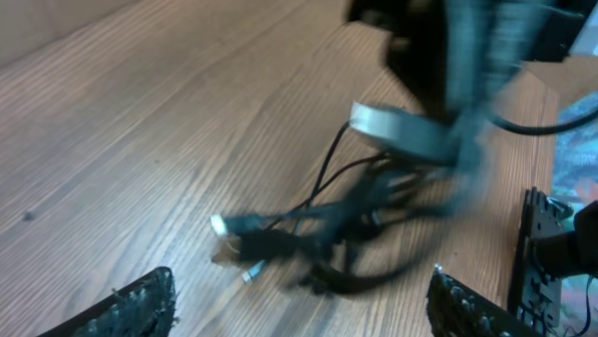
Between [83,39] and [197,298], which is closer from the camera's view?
[197,298]

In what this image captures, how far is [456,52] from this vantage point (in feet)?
0.37

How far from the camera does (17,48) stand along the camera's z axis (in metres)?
0.41

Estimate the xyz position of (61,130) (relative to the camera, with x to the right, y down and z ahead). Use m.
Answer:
(-0.281, -0.045, 0.391)

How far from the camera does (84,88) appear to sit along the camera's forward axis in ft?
1.39

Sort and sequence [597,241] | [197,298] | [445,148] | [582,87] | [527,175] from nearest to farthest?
1. [445,148]
2. [197,298]
3. [597,241]
4. [527,175]
5. [582,87]

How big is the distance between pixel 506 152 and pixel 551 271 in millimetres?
255

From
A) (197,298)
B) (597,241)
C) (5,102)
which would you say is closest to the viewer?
(197,298)

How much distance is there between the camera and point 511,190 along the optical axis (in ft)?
2.00

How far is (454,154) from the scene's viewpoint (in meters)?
0.12

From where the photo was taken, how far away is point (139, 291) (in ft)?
0.26

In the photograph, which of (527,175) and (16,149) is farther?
(527,175)

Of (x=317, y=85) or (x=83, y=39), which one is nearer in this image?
(x=83, y=39)

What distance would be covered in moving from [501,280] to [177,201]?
0.50 m

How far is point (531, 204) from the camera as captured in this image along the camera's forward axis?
582mm

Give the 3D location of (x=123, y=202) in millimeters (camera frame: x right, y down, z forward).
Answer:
(-201, 39, 377)

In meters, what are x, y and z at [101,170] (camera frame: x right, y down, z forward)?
(-0.231, 0.002, 0.386)

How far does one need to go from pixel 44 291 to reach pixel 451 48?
0.40 meters

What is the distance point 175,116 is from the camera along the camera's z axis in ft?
1.47

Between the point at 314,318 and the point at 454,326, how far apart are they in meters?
0.34

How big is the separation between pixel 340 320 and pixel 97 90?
42.5 cm

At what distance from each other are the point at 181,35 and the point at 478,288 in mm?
601

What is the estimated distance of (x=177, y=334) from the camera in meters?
0.34
